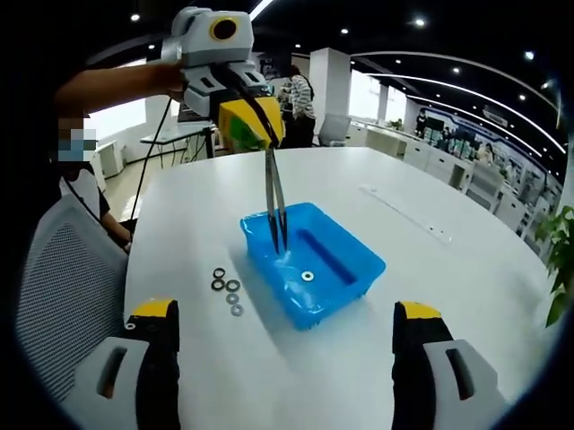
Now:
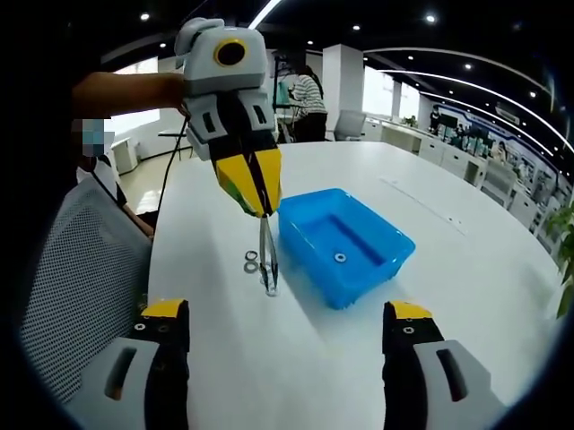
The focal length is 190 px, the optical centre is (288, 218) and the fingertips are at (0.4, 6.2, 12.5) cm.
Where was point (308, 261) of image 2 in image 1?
[273, 280]
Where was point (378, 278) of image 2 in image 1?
[345, 298]
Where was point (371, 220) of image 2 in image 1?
[341, 237]
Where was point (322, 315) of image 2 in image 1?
[286, 336]
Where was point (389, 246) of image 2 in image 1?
[360, 264]
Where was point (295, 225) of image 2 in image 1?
[262, 242]
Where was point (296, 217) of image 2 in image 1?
[264, 233]
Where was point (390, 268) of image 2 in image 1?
[359, 288]
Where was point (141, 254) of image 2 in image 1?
[117, 270]
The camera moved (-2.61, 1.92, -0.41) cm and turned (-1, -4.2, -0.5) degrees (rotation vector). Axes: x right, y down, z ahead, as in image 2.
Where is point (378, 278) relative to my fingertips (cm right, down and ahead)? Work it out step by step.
In image 1: (345, 298)
Lens distortion: too large to triangulate
Depth ~ 16.2 cm
Right of the camera ~ 8.6 cm
Down from the camera ~ 5.7 cm
From the fingertips = (right, down, depth) - fingertips = (8.6, 5.7, 16.2) - (0.4, 6.2, 12.5) = (8.2, -0.5, 3.7) cm
Between the fingers? no
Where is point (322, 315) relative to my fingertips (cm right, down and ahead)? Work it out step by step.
In image 1: (286, 336)
Lens distortion: too large to triangulate
Depth ~ 18.0 cm
Right of the camera ~ 3.6 cm
Down from the camera ~ 10.3 cm
From the fingertips = (right, down, depth) - fingertips = (3.6, 10.3, 18.0) - (0.4, 6.2, 12.5) = (3.2, 4.1, 5.5) cm
Between the fingers? no
